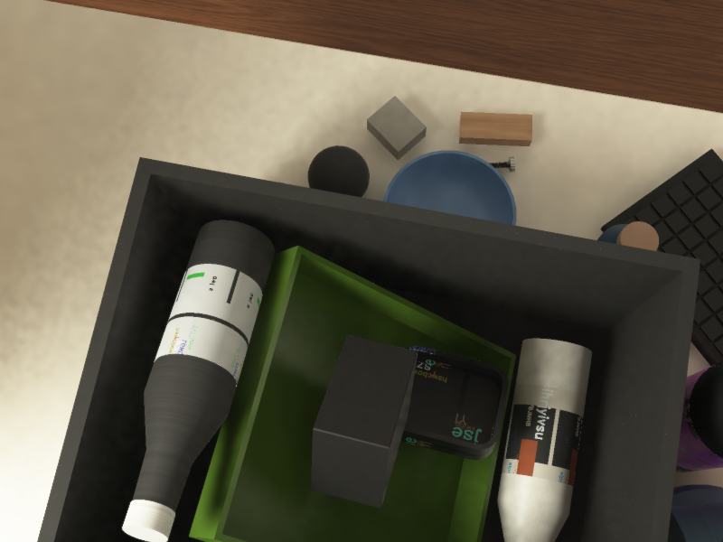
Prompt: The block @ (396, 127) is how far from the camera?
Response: 35.9 in

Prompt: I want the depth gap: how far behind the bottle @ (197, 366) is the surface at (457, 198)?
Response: 10.0 in

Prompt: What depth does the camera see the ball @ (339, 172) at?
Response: 34.1 in

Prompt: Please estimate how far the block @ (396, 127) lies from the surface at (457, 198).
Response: 3.4 in

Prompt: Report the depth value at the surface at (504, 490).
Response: 31.7 in

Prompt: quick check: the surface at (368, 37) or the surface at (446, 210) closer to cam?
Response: the surface at (446, 210)

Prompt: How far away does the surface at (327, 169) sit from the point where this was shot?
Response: 34.2 in

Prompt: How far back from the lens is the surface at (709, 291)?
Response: 34.5 in

